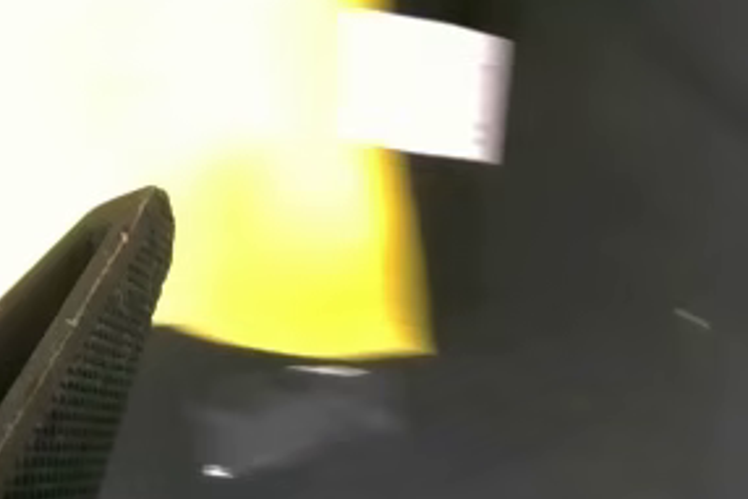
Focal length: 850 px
2.4 cm of clearance, enough for the small white tag? True or false?
false
How much distance separates the camera from the small white tag in cm?
It's about 21.0 cm away.
